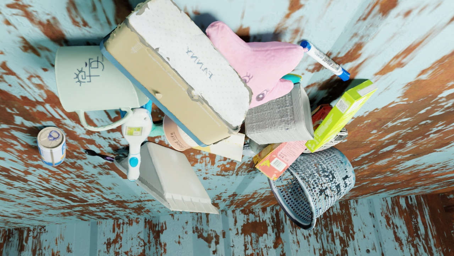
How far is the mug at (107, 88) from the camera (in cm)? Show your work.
Opposite edges: (57, 50), (125, 122)
Real size parallel to the image plane ≈ 13.1 cm
Size in pixels = sqrt((125 - 57)^2 + (122 - 50)^2) = 99 px
Focal length ≈ 330 px
Distance = focal length * real size / size in pixels = 330 * 13.1 / 99 = 43.7 cm
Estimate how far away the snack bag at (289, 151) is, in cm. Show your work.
Opposite edges: (261, 171), (328, 104)
Real size parallel to the image plane ≈ 21.1 cm
Size in pixels = sqrt((328 - 261)^2 + (171 - 104)^2) = 95 px
Distance = focal length * real size / size in pixels = 330 * 21.1 / 95 = 73.3 cm
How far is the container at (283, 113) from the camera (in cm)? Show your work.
Opposite edges: (244, 119), (311, 120)
Real size parallel to the image plane ≈ 12.9 cm
Size in pixels = sqrt((311 - 244)^2 + (120 - 119)^2) = 67 px
Distance = focal length * real size / size in pixels = 330 * 12.9 / 67 = 63.5 cm
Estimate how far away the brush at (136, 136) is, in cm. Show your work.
Opposite edges: (150, 100), (129, 180)
Real size parallel to the image plane ≈ 15.7 cm
Size in pixels = sqrt((150 - 129)^2 + (180 - 100)^2) = 83 px
Distance = focal length * real size / size in pixels = 330 * 15.7 / 83 = 62.4 cm
